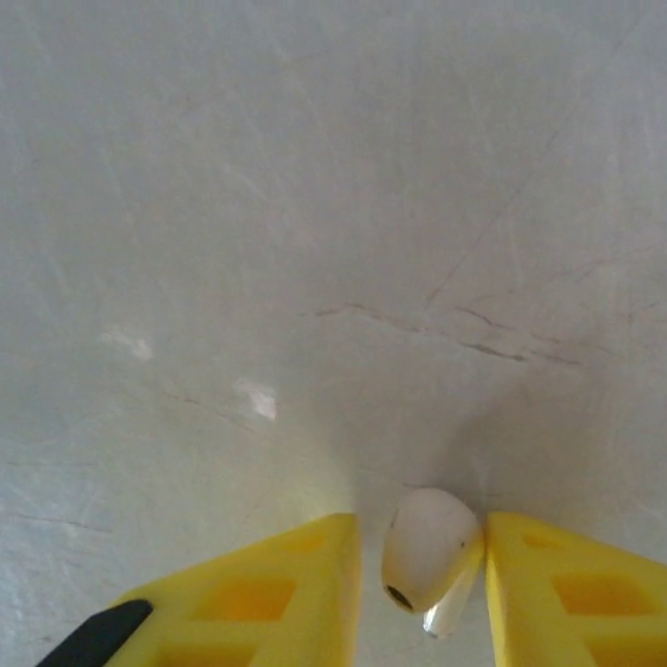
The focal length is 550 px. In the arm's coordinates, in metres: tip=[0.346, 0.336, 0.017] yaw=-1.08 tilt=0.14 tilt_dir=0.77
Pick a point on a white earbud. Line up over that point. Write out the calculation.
White earbud: pixel (432, 559)
Spot straight below the gripper: (420, 541)
Gap right in the image ≈ 0.003 m
Gap up in the image ≈ 0.003 m
Image right, in the arm's axes = (cos(yaw), sin(yaw)) = (cos(-1.08), sin(-1.08)) = (0.471, -0.882)
Image up, in the arm's axes = (-sin(yaw), cos(yaw)) = (0.882, 0.471)
Move = gap right × image right + gap up × image up = 0.003 × (0.471, -0.882) + 0.003 × (0.882, 0.471) = (0.004, -0.001) m
Target = tip + move = (0.346, 0.336) + (0.004, -0.001) = (0.350, 0.335) m
Length of the move = √(0.004² + (-0.001)²) = 0.004 m
Already lined up (within 0.02 m)? 0.004 < 0.02, so yes
